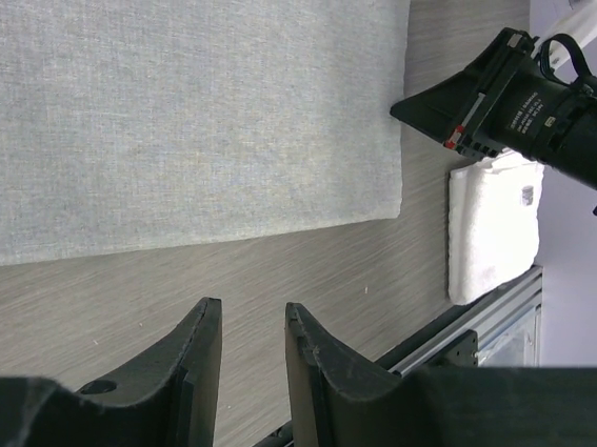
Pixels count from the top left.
<question>how far left-right is the cloth located at 95,126 relative to the hand</question>
<answer>106 mm to the left</answer>
<question>How far into the scene is the cloth located at 95,126, counting from the camera?</question>
<answer>274 mm</answer>
